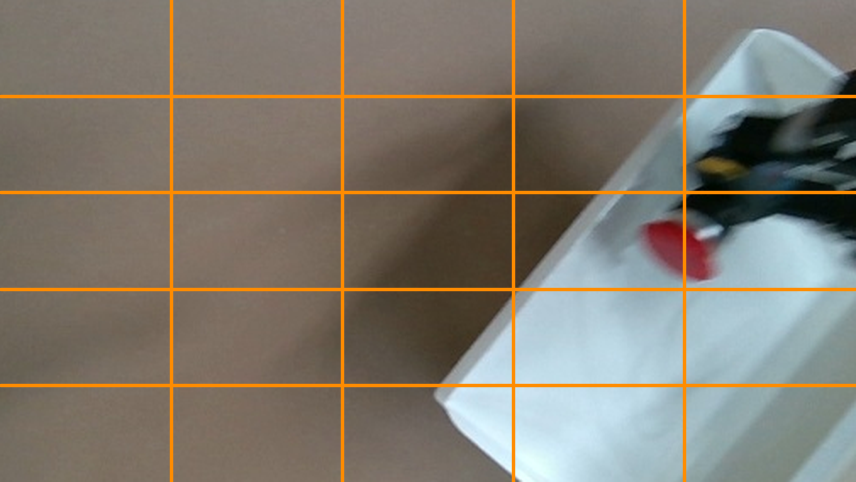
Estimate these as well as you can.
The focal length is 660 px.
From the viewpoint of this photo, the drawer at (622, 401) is 408mm away.
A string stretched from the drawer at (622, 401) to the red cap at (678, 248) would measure 111mm.
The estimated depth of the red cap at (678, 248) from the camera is 345mm.
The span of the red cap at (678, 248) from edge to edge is 41mm.
